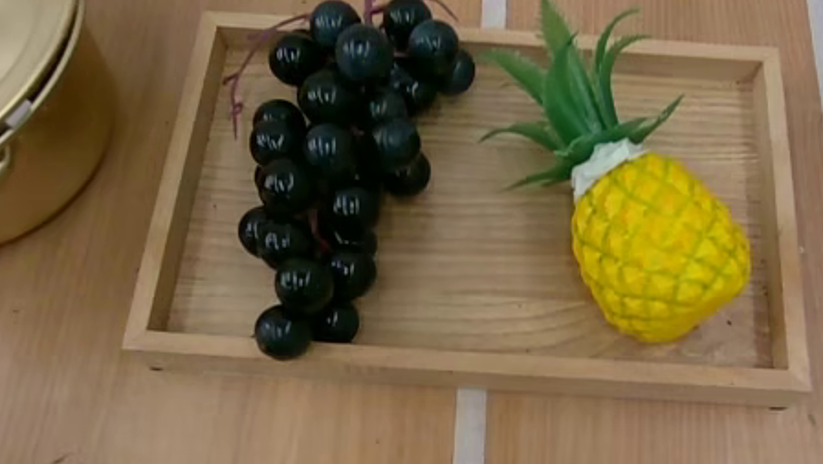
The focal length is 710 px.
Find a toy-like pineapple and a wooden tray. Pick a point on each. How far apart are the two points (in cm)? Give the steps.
Toy-like pineapple: at (662, 252), depth ≈ 24.3 cm
Wooden tray: at (479, 299), depth ≈ 29.5 cm
Offset across the image ≈ 6.6 cm
Depth offset = 29.5 - 24.3 = 5.2 cm
Total distance = √(offset across the image² + depth offset²) = √(6.6² + 5.2²) = 8.4 cm
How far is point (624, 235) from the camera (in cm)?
24.9
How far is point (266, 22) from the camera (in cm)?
31.6
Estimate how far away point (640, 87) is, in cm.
32.8
